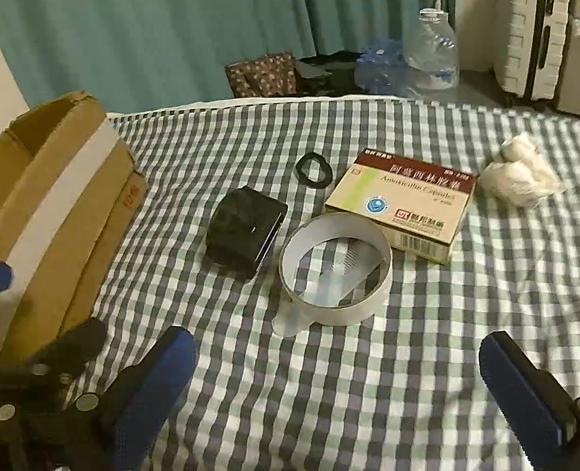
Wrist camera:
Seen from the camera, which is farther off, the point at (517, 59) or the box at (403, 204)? the point at (517, 59)
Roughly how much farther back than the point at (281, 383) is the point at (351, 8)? 136.5 cm
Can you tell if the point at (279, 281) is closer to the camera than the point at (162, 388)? no
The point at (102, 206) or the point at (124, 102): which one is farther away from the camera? the point at (124, 102)
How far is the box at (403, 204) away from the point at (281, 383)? 15.6 cm
